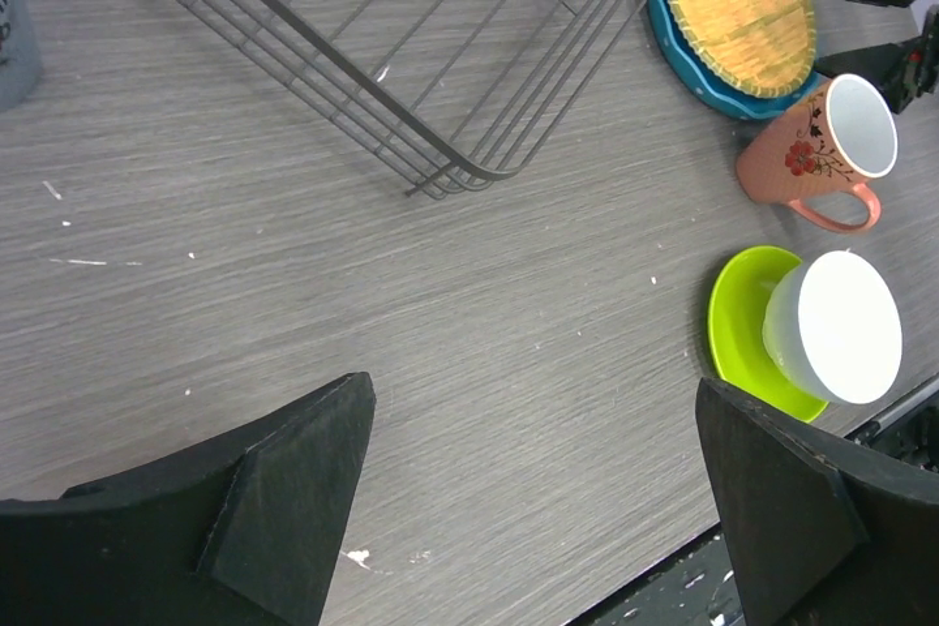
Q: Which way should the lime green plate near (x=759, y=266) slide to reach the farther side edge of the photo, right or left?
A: left
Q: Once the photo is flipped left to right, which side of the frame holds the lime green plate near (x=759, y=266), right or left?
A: left
